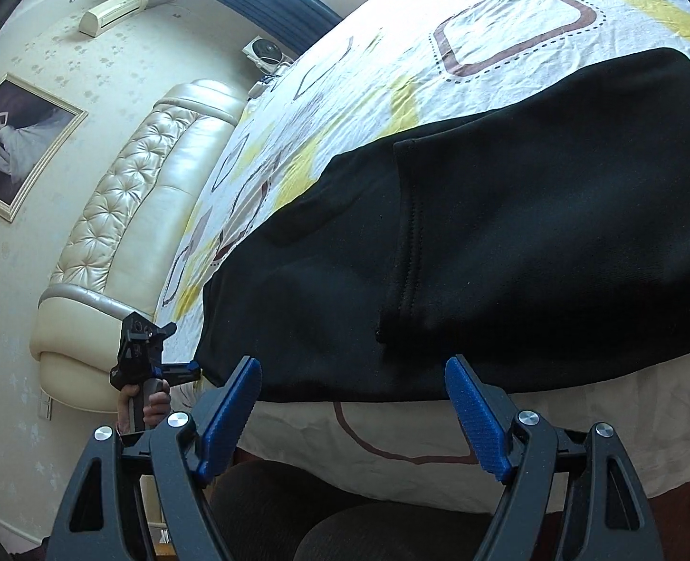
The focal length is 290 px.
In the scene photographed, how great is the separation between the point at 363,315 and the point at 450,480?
12.5cm

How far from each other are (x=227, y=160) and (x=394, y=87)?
1.056 metres

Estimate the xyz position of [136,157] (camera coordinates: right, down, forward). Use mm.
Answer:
(-1107, -652, 1153)

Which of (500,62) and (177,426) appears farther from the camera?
(500,62)

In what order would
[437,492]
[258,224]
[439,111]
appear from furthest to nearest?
[258,224], [439,111], [437,492]

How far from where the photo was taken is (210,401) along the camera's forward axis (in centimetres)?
8.4

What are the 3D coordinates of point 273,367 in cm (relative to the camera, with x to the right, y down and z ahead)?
(-6.6, 8.0, 25.6)

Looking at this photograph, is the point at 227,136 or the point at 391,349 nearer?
the point at 391,349

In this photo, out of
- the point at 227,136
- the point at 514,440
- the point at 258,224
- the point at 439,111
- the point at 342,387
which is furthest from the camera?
the point at 227,136

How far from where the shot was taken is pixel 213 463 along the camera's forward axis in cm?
6.3

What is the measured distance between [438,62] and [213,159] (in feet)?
4.585

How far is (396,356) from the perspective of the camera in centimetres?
17.5

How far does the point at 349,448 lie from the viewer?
19.1 centimetres

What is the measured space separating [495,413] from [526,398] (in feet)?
0.208

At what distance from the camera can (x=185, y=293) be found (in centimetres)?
75.5

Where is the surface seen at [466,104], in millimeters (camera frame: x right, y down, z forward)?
(115, -171, 227)

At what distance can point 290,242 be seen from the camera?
0.311 m

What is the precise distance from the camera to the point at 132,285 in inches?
37.76

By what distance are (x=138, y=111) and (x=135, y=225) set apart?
3.663 feet

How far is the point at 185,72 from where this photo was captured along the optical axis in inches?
66.92

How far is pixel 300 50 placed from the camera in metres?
2.427

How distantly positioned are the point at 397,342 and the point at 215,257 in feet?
1.890
